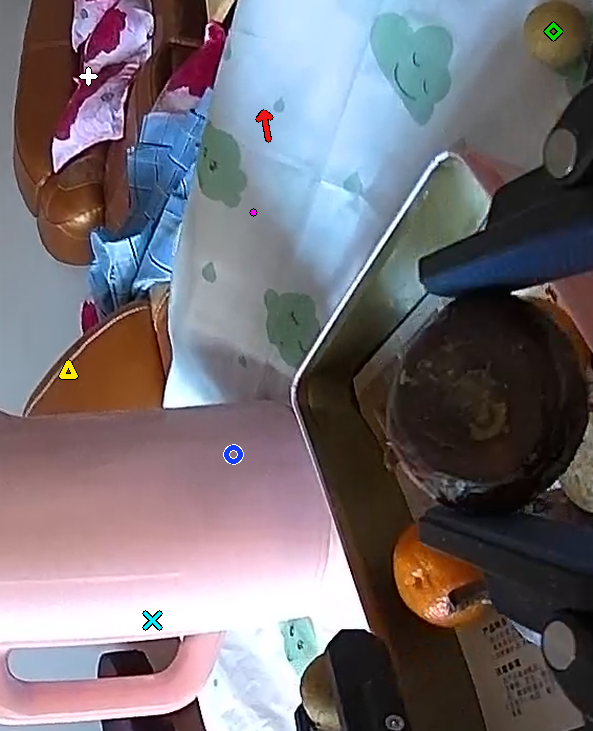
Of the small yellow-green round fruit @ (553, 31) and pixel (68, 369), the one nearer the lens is the small yellow-green round fruit @ (553, 31).
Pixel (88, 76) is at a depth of two thousand three hundred thirty-one millimetres.
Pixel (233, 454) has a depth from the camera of three hundred forty-one millimetres.
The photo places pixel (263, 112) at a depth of three hundred fifty-two millimetres.
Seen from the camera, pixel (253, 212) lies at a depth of three hundred seventy-eight millimetres.
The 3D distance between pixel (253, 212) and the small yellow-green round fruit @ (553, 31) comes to two hundred sixteen millimetres.
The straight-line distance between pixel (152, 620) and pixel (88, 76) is two thousand five hundred eighteen millimetres.
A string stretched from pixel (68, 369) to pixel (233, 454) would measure one thousand eighty-six millimetres.
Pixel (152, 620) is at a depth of three hundred twenty-six millimetres.
